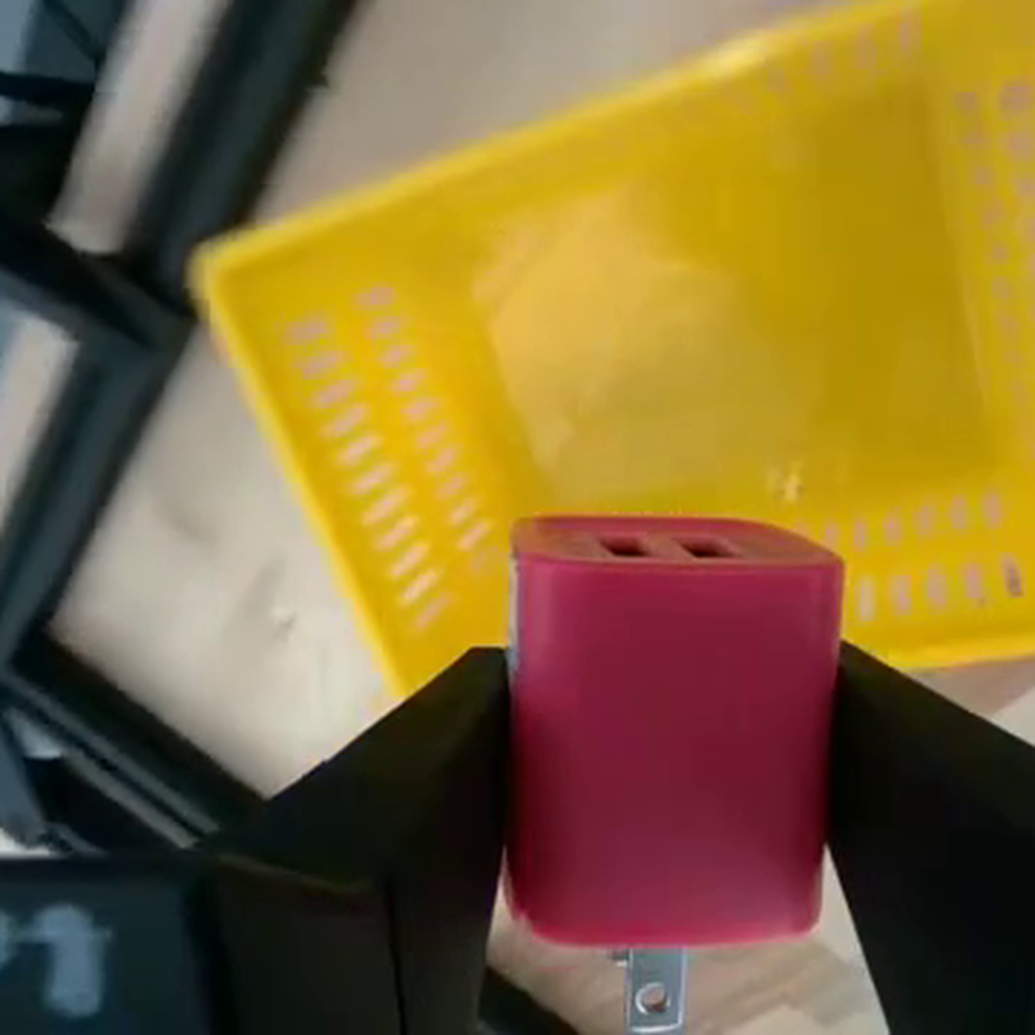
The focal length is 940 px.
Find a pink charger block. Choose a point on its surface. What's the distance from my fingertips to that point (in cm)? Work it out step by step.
Where the fingertips would meet: at (670, 689), depth ~ 11.0 cm
Pink charger block: at (677, 613), depth ~ 8.7 cm
Ahead = object depth - fingertip depth = 8.7 - 11.0 = -2.3 cm
Right of the fingertips ~ -0.2 cm
Down from the fingertips ~ -1.1 cm
Total distance = sqrt(ahead**2 + right**2 + down**2) = sqrt((-2.3)**2 + (-0.2)**2 + (-1.1)**2) = 2.6 cm
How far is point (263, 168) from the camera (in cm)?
21.5
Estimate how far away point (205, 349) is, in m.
0.247
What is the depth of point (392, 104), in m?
0.209
